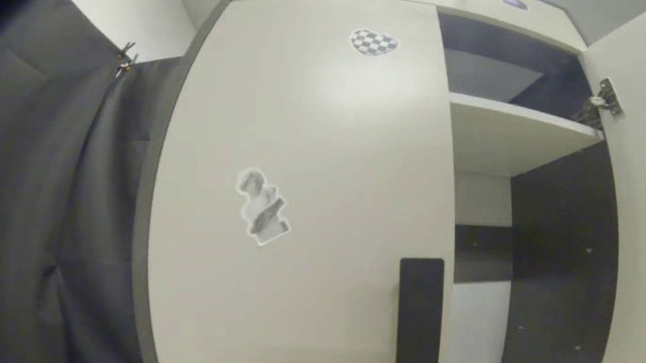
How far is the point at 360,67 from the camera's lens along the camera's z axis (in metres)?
0.277

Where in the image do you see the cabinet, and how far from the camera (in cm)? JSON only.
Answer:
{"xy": [207, 287], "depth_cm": 21.9}

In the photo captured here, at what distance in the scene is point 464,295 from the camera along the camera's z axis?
0.475m

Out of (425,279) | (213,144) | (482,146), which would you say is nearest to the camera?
(425,279)

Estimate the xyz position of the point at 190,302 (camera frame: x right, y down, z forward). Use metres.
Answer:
(-0.115, 0.107, 0.216)

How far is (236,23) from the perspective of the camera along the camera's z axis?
30.2cm

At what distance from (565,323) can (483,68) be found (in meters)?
0.487

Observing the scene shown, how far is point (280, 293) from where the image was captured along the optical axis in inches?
8.54

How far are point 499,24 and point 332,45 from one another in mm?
237

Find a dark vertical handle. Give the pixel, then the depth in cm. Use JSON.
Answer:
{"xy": [419, 339], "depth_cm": 17.4}

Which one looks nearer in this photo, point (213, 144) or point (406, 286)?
point (406, 286)

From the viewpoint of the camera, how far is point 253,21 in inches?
11.89

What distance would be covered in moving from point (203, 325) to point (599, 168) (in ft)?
1.663

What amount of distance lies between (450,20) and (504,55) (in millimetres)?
115

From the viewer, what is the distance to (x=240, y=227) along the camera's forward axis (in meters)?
0.232

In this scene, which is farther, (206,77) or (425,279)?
(206,77)

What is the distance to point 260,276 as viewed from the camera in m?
0.221

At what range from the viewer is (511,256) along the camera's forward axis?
0.492 meters

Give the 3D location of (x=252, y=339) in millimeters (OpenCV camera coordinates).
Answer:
(-62, 140, 206)
